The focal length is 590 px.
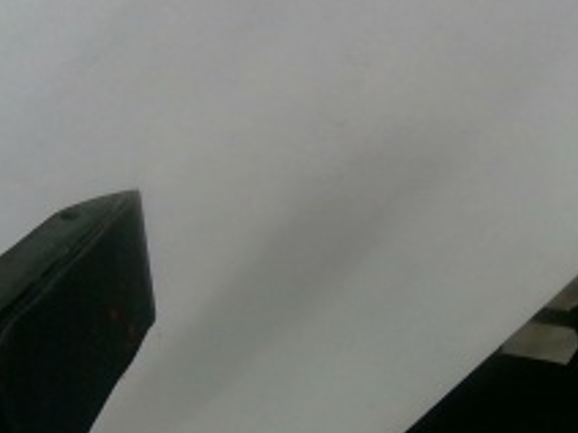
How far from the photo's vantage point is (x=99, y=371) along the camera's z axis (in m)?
0.084

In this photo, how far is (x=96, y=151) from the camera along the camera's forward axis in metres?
0.190

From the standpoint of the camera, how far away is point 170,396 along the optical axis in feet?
0.692

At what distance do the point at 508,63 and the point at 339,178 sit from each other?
0.065 metres

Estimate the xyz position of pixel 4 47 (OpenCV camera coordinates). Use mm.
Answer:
(-84, -50, 182)

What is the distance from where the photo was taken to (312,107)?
18.4 cm

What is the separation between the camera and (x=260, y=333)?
204 millimetres

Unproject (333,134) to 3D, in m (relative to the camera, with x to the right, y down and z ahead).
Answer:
(0.015, -0.026, 0.186)

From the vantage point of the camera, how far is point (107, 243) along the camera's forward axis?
0.280 feet

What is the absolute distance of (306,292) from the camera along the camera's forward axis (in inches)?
7.85

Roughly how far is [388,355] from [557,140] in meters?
0.092

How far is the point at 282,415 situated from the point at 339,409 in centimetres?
2.0

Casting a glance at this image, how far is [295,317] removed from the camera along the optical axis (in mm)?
202

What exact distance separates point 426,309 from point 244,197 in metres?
0.072

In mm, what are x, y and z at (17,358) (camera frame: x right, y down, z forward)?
(-28, 15, 65)

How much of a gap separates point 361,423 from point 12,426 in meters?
0.163

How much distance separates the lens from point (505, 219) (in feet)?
0.628

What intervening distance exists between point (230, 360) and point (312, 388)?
30mm
